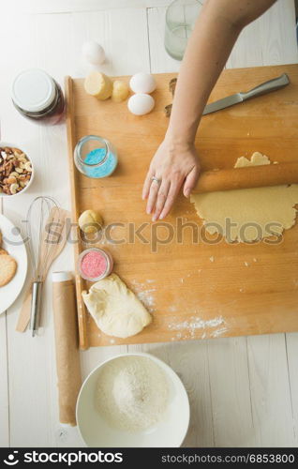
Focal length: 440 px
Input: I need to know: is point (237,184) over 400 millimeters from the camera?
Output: Yes.
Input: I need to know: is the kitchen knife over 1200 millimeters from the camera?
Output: No.
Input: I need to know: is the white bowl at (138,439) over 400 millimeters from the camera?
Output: Yes.
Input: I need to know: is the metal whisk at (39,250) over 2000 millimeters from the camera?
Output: No.
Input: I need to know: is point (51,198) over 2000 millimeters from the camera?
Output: No.
